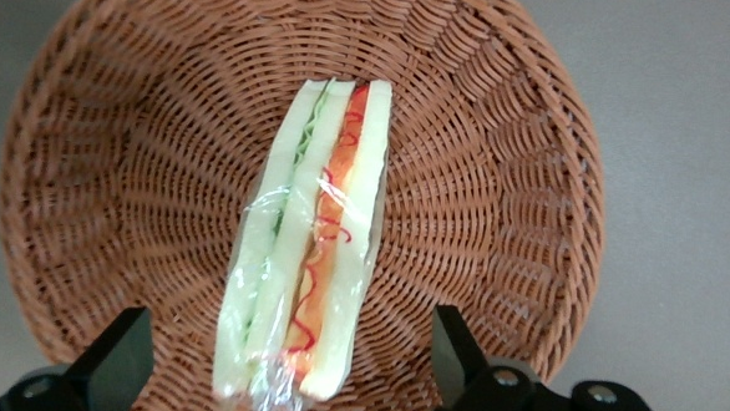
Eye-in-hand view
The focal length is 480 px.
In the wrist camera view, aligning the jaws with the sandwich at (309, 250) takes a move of one centimetre left and two centimetres up.
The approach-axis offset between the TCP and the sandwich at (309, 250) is two centimetres.
